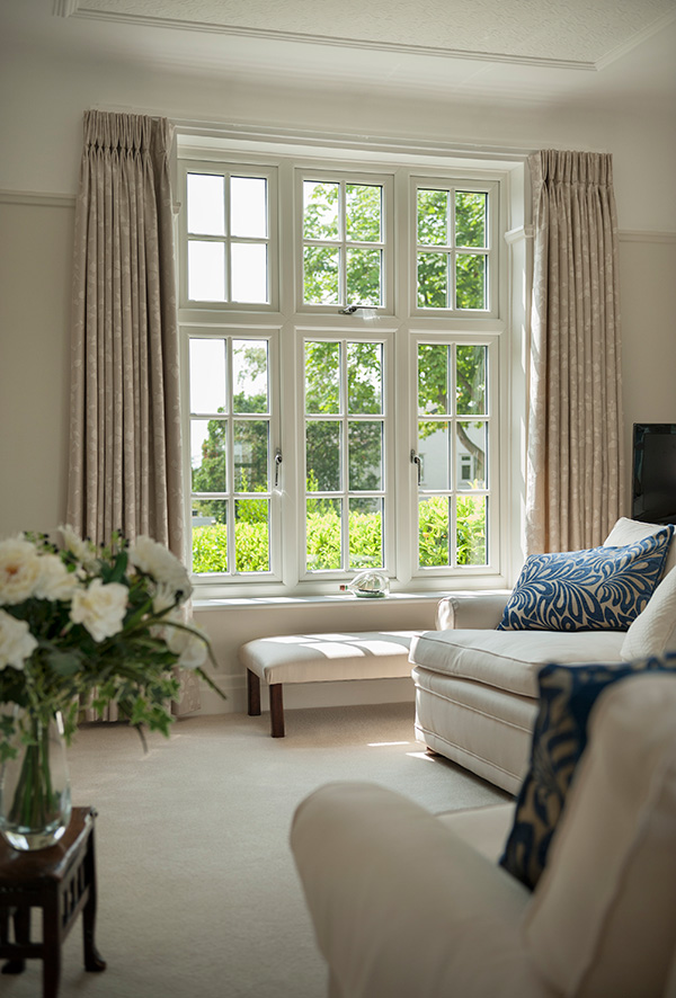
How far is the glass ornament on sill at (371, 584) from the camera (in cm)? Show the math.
Edges: (347, 586), (389, 586)
Real size ~ 21.9 cm
Size in the image = 389 - 347 = 42 px
Focal length ~ 910 px
Depth = focal length * real size / size in the image = 910 * 21.9 / 42 = 474.5 cm
